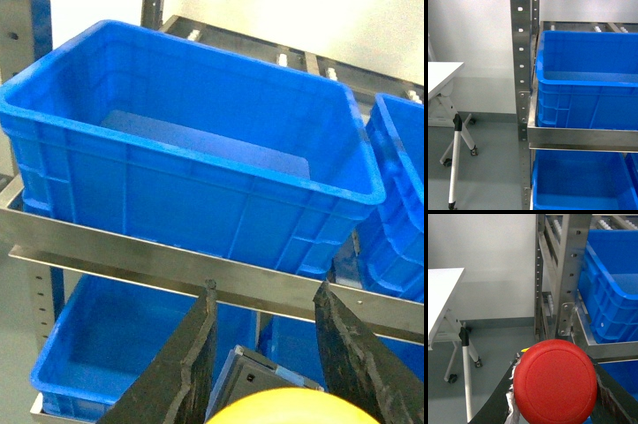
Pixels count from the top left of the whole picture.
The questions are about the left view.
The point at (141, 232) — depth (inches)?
about 17.6 in
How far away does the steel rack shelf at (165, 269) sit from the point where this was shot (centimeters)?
about 47.3 cm
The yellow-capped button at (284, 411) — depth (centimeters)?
about 6.2 cm
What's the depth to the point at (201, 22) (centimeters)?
about 111.5 cm
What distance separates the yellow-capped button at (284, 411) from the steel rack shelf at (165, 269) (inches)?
about 16.5 in
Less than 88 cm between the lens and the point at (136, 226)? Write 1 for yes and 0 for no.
1
